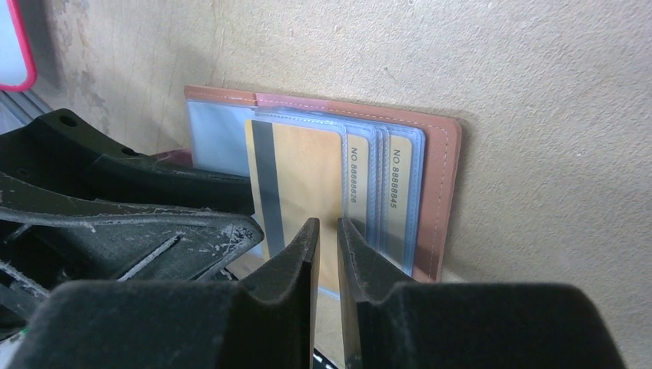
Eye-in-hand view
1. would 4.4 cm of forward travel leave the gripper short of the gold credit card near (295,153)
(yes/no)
no
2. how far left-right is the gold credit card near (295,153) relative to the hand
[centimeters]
1.6 cm left
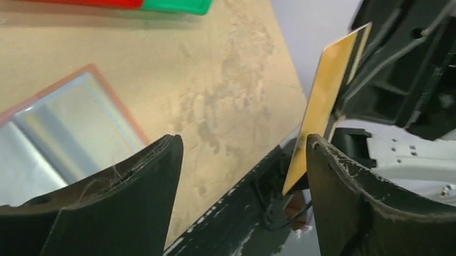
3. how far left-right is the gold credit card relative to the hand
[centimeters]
3.9 cm right
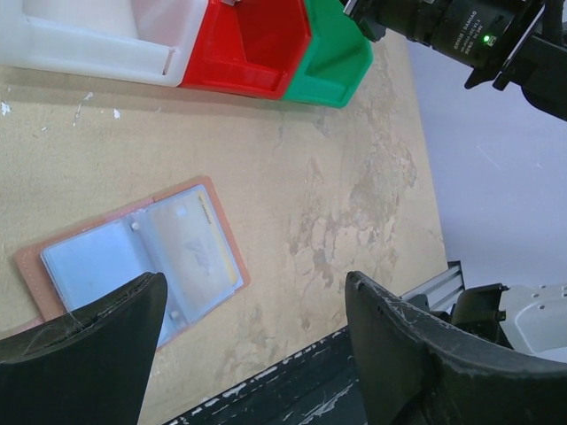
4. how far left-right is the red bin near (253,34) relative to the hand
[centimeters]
1.2 cm left
